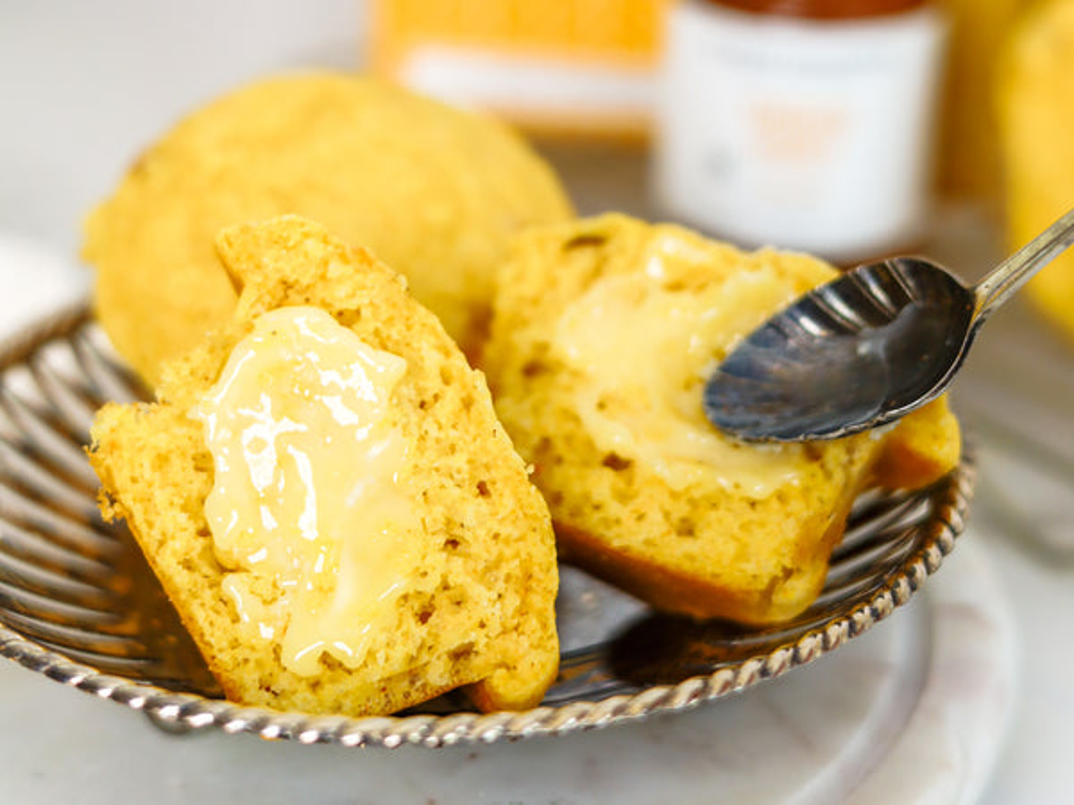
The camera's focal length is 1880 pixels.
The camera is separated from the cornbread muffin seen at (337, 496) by 249 millimeters.
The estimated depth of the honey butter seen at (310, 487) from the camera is 249 millimeters.
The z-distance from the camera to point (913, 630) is 295 millimeters.
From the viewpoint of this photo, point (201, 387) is 258 millimeters away.
